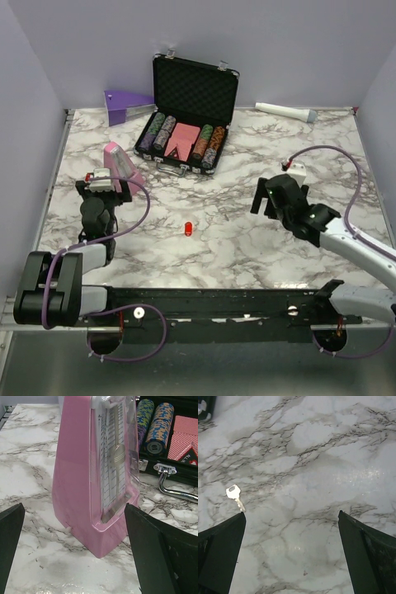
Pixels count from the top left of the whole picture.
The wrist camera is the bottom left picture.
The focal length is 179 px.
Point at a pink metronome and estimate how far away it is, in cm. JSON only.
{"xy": [74, 507], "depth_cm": 21.3}
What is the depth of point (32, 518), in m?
0.284
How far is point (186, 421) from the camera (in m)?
0.380
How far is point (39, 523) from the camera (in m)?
0.277
